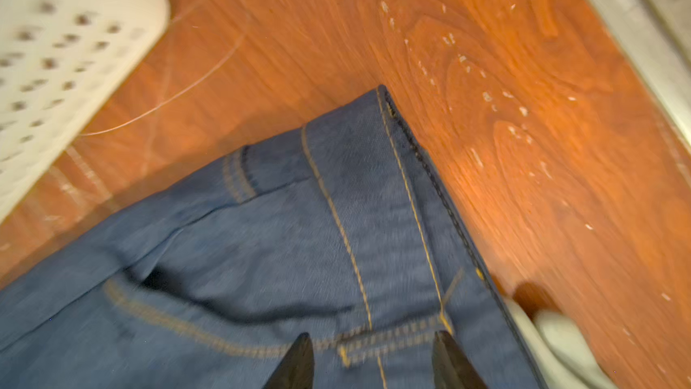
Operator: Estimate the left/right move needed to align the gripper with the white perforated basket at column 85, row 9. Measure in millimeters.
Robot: 99 mm to the left
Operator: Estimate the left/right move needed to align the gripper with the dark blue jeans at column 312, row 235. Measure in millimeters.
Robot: 31 mm to the left
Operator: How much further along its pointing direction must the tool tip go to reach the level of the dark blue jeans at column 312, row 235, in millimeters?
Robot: roughly 57 mm
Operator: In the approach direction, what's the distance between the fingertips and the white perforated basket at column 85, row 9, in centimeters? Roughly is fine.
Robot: roughly 5 cm
